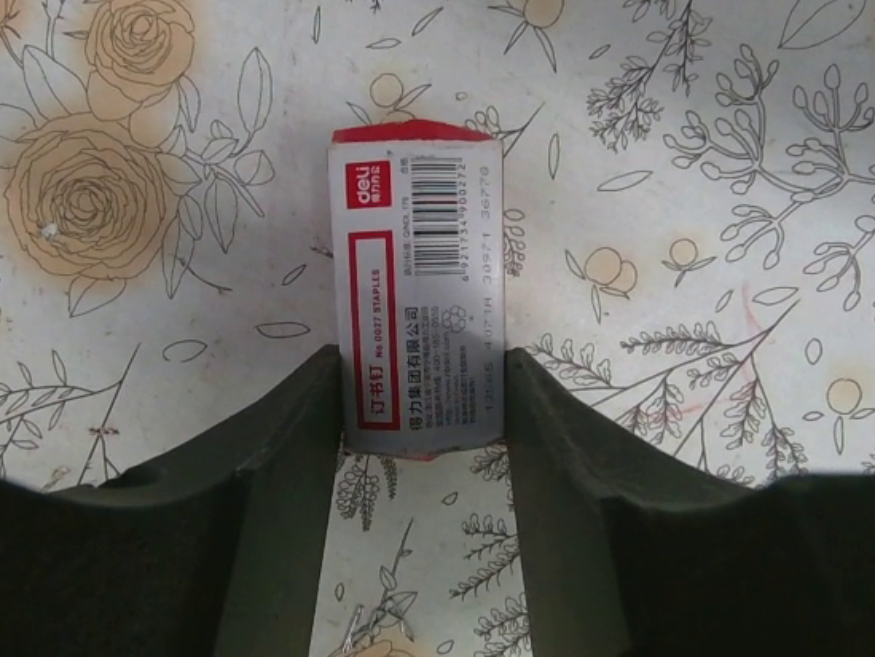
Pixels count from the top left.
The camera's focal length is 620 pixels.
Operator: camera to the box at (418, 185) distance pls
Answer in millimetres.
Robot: 131 millimetres
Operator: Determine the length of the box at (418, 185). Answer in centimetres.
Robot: 7.2 centimetres
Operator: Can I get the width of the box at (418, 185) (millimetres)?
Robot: 36 millimetres
